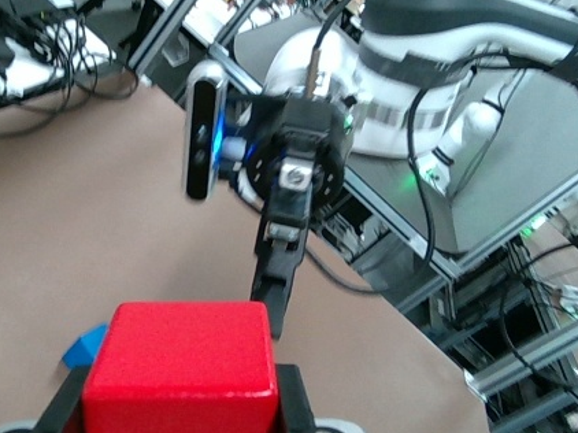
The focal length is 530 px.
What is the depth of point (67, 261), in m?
0.790
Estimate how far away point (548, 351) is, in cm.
137.7
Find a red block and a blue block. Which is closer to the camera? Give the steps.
Red block: pixel (180, 399), depth ≈ 13.3 cm
Blue block: pixel (82, 351), depth ≈ 65.4 cm
Compare the depths: 13.3 < 65.4
Closer: red block
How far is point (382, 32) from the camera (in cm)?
47.7
